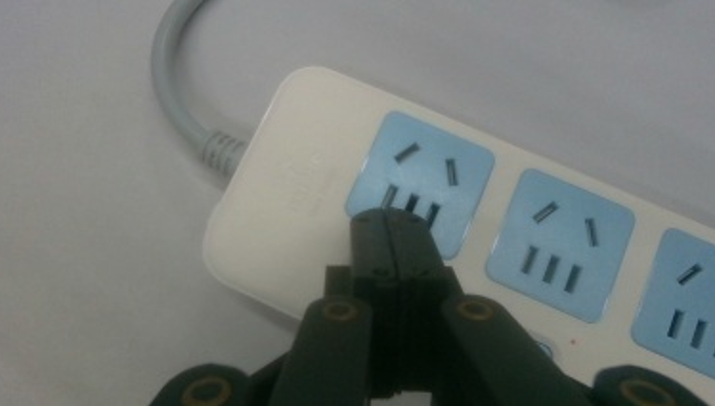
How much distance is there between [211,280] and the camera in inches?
5.60

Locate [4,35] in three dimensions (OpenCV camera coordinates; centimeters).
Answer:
(-13.5, -6.4, 15.6)

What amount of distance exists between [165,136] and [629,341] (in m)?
0.161

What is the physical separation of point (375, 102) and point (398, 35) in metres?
0.051

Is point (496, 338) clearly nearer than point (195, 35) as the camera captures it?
Yes

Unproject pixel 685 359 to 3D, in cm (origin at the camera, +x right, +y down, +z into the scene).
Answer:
(8.7, 4.1, 11.1)

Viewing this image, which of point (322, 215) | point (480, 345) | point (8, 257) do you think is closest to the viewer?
point (480, 345)

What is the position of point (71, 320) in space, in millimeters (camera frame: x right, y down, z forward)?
(-98, 41, 139)

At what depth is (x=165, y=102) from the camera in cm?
13.8

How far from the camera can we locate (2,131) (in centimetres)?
15.0

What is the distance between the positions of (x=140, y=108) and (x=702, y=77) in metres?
0.211

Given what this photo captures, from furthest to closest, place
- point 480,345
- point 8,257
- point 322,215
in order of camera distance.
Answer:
point 8,257, point 322,215, point 480,345

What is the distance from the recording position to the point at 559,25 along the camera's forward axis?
0.162 metres

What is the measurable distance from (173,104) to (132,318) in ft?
0.243

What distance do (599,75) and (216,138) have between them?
0.141 m

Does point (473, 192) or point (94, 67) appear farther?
point (94, 67)

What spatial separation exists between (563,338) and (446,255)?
38mm

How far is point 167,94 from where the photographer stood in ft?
0.455

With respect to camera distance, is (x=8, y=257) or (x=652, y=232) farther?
(x=8, y=257)

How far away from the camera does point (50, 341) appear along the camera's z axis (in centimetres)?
13.7

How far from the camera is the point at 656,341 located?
0.111 m

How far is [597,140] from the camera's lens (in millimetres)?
155

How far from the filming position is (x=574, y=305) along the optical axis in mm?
113
